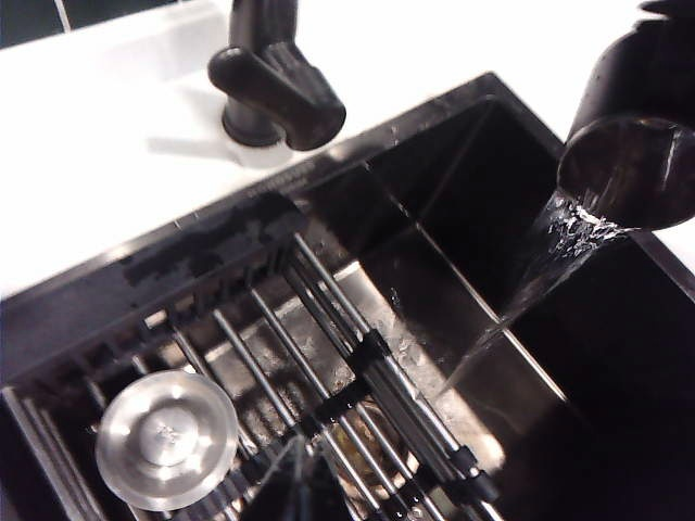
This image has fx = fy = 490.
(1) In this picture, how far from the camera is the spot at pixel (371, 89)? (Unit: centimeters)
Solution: 43 cm.
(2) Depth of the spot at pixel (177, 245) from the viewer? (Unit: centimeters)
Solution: 32 cm.
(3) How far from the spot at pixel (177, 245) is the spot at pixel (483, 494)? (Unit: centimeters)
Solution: 25 cm.
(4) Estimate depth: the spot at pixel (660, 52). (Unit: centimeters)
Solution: 26 cm.
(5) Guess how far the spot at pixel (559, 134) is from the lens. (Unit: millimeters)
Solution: 462 mm.
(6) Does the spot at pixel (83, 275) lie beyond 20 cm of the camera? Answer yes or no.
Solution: Yes.
